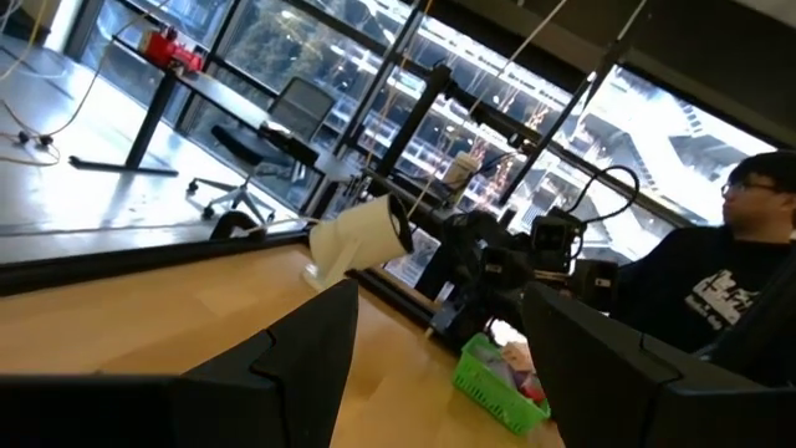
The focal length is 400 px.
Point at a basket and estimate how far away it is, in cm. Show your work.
Pixel: (515, 410)
Edge pixels: (462, 352), (535, 425)
Size in the image = sqrt((535 - 462)^2 + (425 - 352)^2) = 103 px
Physical size ≈ 14.4 cm
Depth = focal length * physical size / size in the image = 400 * 14.4 / 103 = 55.9 cm
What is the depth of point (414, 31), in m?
3.490
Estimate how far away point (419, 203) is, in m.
1.189
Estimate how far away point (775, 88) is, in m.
2.766
